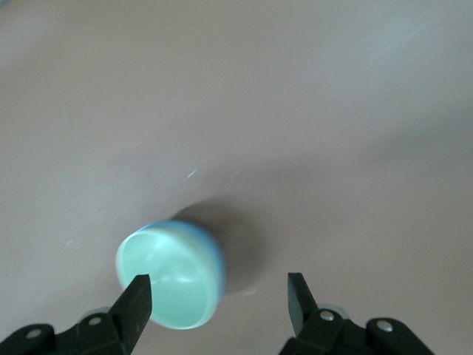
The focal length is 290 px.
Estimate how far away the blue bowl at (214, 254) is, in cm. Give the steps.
Actual span ≈ 12.2 cm
Edge pixels: (138, 229), (214, 313)
Span in pixels = sqrt((214 - 138)^2 + (313 - 229)^2) = 113 px
Depth = focal length * actual span / span in pixels = 290 * 12.2 / 113 = 31.3 cm
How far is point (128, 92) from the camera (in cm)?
37.6
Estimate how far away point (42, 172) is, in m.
0.424
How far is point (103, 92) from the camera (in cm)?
38.2
